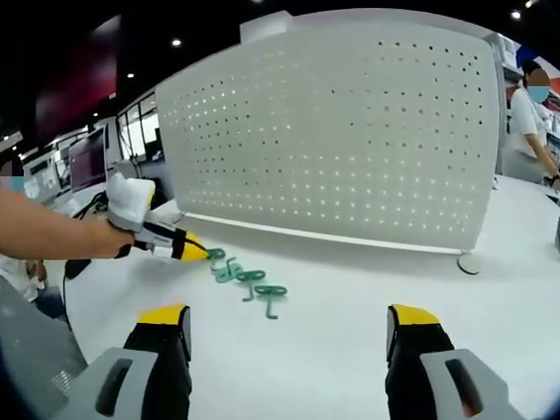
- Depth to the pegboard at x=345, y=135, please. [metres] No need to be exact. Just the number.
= 0.29
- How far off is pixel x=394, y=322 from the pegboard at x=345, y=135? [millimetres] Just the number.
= 270
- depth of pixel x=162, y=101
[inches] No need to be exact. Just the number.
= 17
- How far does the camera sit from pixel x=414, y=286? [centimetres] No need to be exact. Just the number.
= 24
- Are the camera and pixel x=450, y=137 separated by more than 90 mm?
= yes
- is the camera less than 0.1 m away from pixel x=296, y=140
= no
